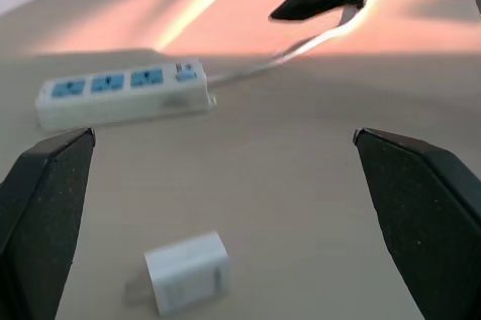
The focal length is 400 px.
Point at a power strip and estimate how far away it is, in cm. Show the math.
Position in the image: (151, 91)
Edge pixels: (36, 106), (206, 84)
Span in pixels = √((206 - 36)² + (106 - 84)²) = 171 px
Physical span ≈ 17.9 cm
Depth = focal length · physical span / span in pixels = 400 · 17.9 / 171 = 41.9 cm
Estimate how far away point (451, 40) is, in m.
0.513
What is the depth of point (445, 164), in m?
0.073
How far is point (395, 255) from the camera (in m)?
0.085
